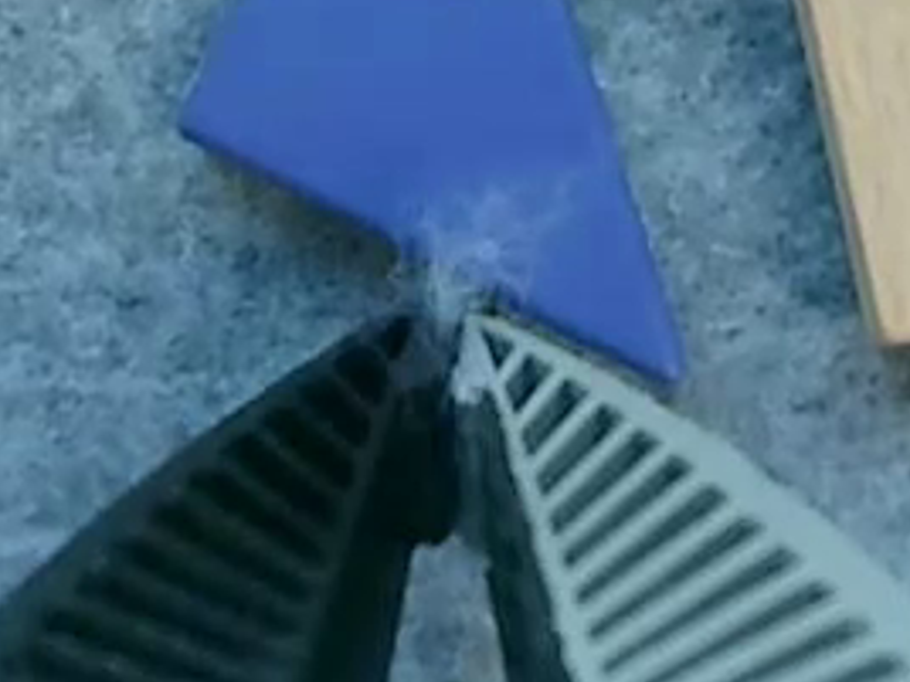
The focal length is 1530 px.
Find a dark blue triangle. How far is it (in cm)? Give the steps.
Pixel: (415, 69)
Edge pixels: (181, 131), (568, 3)
Size in pixels = √((568 − 181)² + (131 − 3)²) = 408 px
Real size ≈ 3.3 cm
Distance from the camera = focal length × real size / size in pixels = 1530 × 3.3 / 408 = 12.4 cm
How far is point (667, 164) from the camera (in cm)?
12.9
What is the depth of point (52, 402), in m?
0.130
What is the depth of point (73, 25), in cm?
13.3
